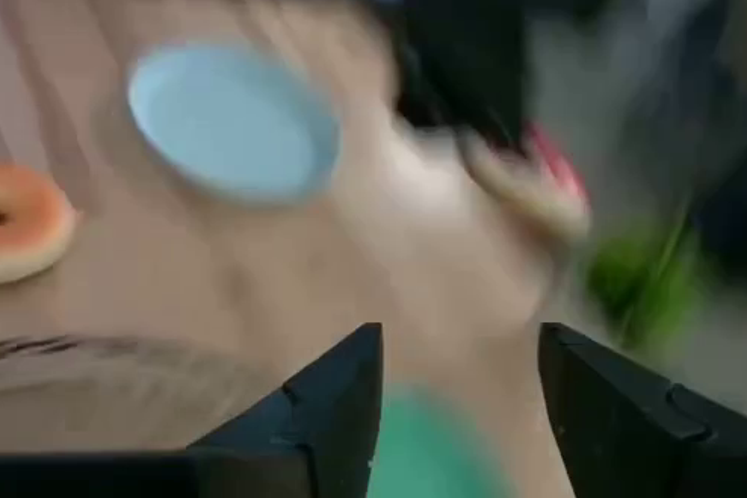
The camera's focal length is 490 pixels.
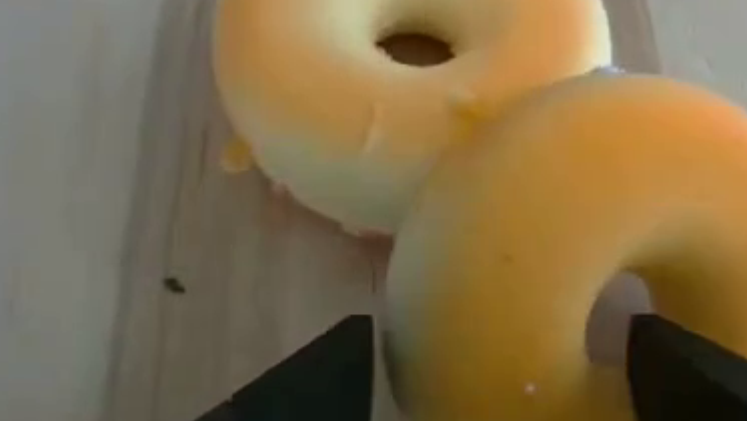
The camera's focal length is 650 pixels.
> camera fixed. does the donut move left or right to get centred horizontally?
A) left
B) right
A
